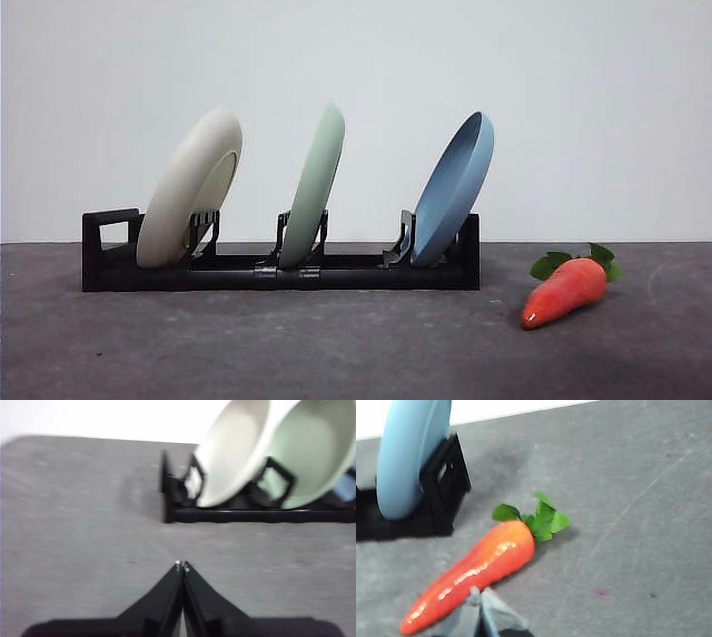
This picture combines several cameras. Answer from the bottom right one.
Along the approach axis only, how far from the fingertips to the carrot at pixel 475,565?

about 6.8 in

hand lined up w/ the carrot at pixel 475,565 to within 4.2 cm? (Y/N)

N

